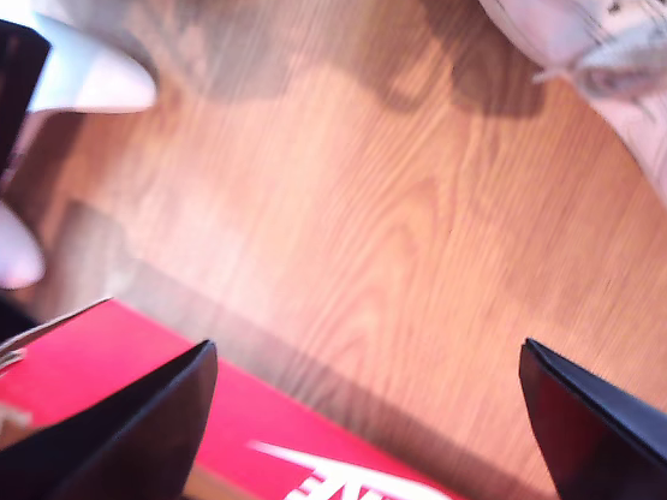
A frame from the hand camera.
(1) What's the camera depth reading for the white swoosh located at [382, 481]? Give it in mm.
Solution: Somewhere near 280 mm.
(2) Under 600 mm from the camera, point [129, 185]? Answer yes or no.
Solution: yes
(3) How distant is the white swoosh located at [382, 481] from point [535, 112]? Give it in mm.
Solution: roughly 200 mm
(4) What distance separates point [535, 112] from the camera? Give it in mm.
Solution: Roughly 260 mm from the viewpoint.
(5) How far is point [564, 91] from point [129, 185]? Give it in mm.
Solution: 242 mm or so.
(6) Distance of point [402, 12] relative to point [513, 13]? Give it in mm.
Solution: Looks like 62 mm.
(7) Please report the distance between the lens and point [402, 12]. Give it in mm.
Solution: Point [402, 12] sits about 268 mm away.
